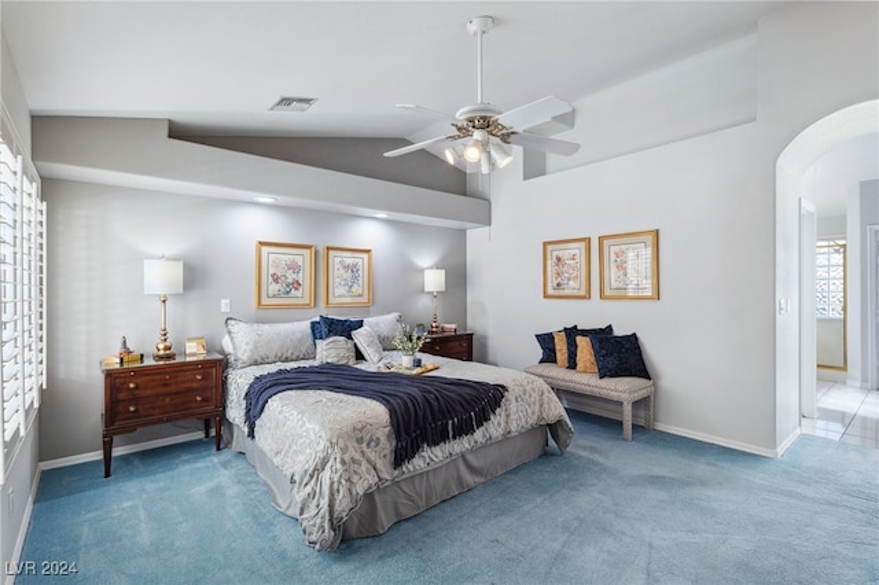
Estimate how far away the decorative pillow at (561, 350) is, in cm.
479.3
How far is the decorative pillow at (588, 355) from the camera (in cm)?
450.8
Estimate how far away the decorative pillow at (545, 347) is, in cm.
496.9
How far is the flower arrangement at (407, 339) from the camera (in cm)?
394.1
